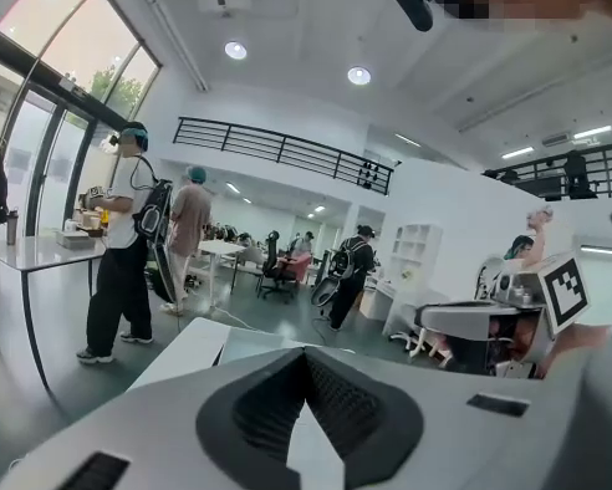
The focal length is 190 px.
The spot at pixel <460, 274> vs the spot at pixel <255, 229>: is the first one farther from the camera?
Answer:
Nope
The spot at pixel <361, 142> farther than the spot at pixel <192, 281> by? (Unit: meters) Digits only.
Answer:
2.08
what depth is the spot at pixel <452, 163> at
(Unit: meters) Digits only.
Answer:
4.89
Please report the distance between the lens and the spot at pixel <373, 110>. (Unit: meters) Digits only.
Answer:
4.38
From this vantage point, how far off is the spot at pixel <274, 86>? (Unit: meters) Digits only.
Answer:
4.25
